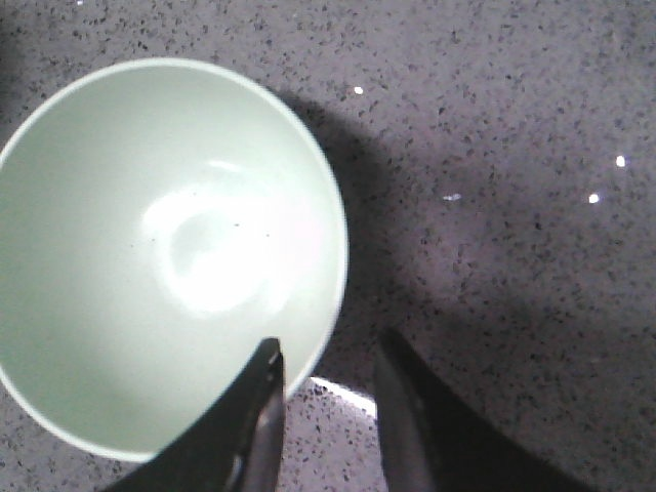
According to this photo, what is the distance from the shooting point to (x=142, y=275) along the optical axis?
0.708 feet

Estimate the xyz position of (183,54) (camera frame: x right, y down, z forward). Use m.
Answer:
(-0.064, -0.081, 0.231)

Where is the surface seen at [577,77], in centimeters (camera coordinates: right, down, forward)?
(10.0, -6.2, 20.1)

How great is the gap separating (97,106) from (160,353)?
0.097m

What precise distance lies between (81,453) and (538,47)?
256 millimetres

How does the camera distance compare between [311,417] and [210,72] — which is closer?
[210,72]

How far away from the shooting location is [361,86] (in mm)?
216

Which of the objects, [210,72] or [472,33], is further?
[472,33]

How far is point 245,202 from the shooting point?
0.213 m

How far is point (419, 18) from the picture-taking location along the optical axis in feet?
0.704

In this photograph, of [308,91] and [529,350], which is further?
[308,91]

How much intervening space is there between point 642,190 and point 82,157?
0.213 m

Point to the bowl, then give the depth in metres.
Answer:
(155,247), 0.217 metres

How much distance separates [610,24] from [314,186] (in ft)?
0.445

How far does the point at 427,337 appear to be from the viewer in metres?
0.201

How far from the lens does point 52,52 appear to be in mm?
243

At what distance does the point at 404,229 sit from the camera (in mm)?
207

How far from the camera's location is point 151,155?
0.205m
